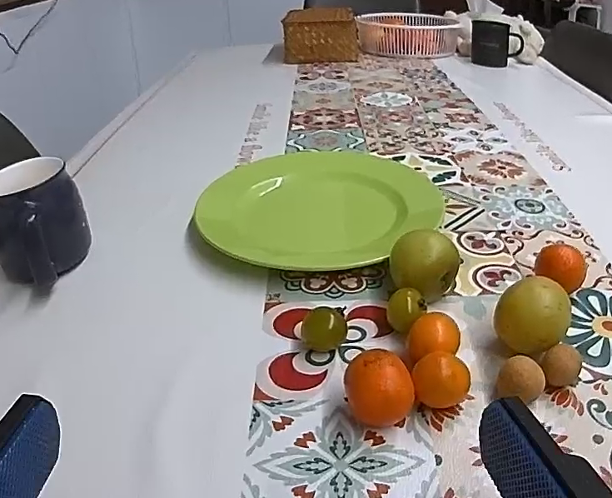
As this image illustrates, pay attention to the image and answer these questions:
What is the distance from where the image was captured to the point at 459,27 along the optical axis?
3.516 ft

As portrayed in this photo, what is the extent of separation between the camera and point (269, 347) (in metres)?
0.320

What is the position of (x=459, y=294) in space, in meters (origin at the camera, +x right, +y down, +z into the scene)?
(0.111, 0.032, 0.357)

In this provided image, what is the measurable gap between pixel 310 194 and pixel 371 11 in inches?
45.89

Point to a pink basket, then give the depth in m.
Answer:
[407,32], 1.026 m

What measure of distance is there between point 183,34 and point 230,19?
210 millimetres

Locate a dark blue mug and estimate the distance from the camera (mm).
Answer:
(36, 231), 342 mm

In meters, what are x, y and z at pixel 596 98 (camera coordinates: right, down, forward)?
(0.545, -0.278, 0.815)

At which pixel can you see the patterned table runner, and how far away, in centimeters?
(342,488), 23.2 centimeters

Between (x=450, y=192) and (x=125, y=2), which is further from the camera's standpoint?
(x=125, y=2)

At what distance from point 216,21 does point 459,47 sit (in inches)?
48.49

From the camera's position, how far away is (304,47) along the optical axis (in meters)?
1.015

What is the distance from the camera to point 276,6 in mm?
1933

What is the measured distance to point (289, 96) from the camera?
817 mm

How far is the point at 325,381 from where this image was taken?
0.294 m

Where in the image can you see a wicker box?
[317,34]

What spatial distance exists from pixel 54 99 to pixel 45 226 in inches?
48.73

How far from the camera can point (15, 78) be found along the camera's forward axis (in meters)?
1.168

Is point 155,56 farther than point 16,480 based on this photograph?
Yes

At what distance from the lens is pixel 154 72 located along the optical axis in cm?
207.4

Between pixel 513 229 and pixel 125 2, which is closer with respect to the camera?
pixel 513 229

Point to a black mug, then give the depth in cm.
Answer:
(493,43), 97.0 cm

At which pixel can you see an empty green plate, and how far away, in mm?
(317, 208), 466 mm
